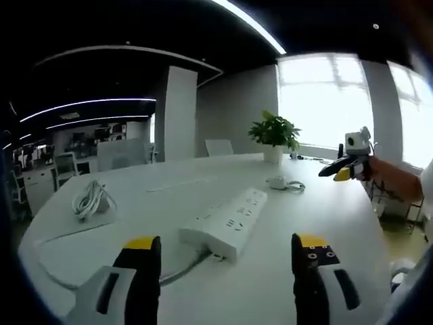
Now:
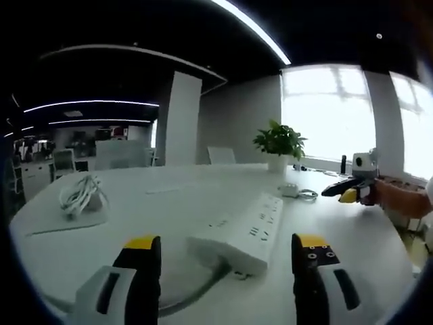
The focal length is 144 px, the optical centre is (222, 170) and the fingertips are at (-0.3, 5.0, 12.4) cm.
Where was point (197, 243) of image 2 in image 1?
[185, 233]
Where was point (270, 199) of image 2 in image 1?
[255, 193]
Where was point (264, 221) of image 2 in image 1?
[243, 214]
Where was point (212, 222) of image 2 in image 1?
[200, 215]
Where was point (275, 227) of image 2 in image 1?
[254, 219]
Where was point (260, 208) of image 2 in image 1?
[242, 202]
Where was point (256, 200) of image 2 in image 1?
[242, 194]
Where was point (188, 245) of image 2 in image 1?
[179, 234]
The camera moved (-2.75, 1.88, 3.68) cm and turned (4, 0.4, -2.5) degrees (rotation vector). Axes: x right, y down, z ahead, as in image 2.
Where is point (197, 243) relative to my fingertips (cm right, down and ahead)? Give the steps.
Match in image 1: (185, 233)
Lens distortion: too large to triangulate
Estimated depth ≈ 13.4 cm
Right of the camera ≈ -2.6 cm
Down from the camera ≈ 7.7 cm
From the fingertips = (right, down, depth) - fingertips = (-2.6, 7.7, 13.4) - (-0.3, 5.0, 12.4) = (-2.3, 2.7, 1.0) cm
If I closed now, would that point be between the fingertips? no
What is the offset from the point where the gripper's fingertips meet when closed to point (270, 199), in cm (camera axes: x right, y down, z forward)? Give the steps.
Match in image 1: (255, 193)
Lens distortion: too large to triangulate
Estimated depth ≈ 25.2 cm
Right of the camera ≈ 9.0 cm
Down from the camera ≈ 5.4 cm
From the fingertips = (right, down, depth) - fingertips = (9.0, 5.4, 25.2) - (-0.3, 5.0, 12.4) = (9.3, 0.4, 12.8) cm
If I closed now, would that point be between the fingertips? no
